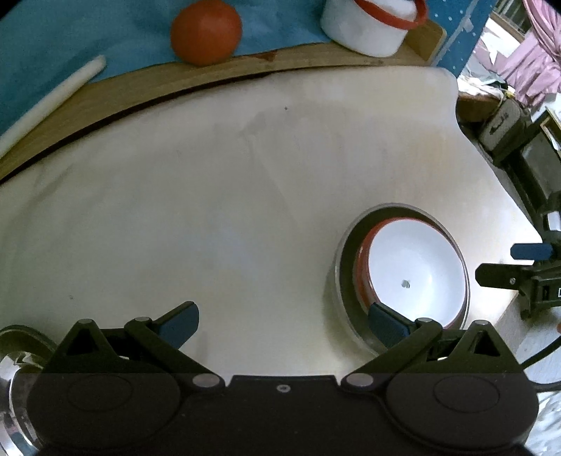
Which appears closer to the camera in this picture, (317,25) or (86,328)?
(86,328)

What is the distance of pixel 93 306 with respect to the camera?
17.2 centimetres

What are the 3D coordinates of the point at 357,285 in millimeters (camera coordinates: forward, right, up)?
(158, 47, -25)

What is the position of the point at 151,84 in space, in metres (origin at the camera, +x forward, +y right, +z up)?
(0.189, -0.122, 0.151)

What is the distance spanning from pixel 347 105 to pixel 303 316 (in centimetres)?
26.3

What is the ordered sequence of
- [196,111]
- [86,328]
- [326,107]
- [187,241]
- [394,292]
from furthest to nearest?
[326,107], [196,111], [187,241], [394,292], [86,328]

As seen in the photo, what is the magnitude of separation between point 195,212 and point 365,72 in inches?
10.83

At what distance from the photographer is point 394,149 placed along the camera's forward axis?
282 millimetres

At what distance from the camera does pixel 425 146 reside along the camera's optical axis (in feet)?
0.969

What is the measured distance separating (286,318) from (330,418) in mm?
152

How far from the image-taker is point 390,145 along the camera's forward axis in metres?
0.284

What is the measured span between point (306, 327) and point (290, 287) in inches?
1.34

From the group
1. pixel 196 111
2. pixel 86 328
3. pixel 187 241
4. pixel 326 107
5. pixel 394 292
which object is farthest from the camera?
pixel 326 107

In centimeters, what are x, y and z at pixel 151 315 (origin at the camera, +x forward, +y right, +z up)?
(18.1, -10.2, -5.5)

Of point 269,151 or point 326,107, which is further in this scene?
point 326,107

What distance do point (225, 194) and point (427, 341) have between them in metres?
0.198

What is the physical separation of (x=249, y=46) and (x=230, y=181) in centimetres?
15.3

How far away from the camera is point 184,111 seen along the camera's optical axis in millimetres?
242

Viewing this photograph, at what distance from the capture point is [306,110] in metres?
0.282

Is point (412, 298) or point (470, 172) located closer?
point (412, 298)

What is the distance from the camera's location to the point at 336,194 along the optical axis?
0.245 metres

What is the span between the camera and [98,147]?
0.709 ft

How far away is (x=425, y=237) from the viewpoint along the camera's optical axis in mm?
179
